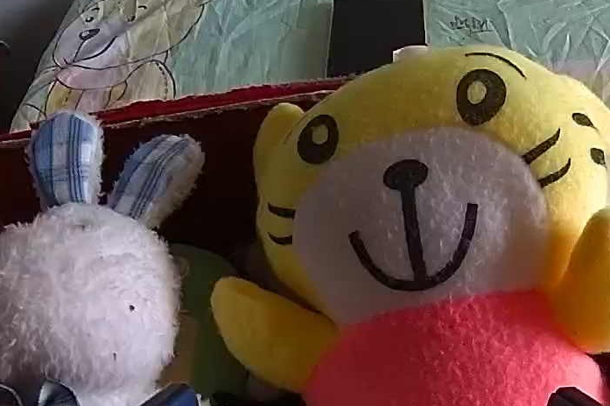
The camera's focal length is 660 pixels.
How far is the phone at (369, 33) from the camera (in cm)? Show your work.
Physical span ≈ 7.3 cm
Edges: (328, 36), (426, 31)
Span in the image = sqrt((426 - 328)^2 + (36 - 31)^2) = 98 px
Depth = focal length * physical span / span in the image = 660 * 7.3 / 98 = 49.2 cm
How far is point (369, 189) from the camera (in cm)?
18.7
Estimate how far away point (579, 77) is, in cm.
44.1
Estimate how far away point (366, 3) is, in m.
0.493
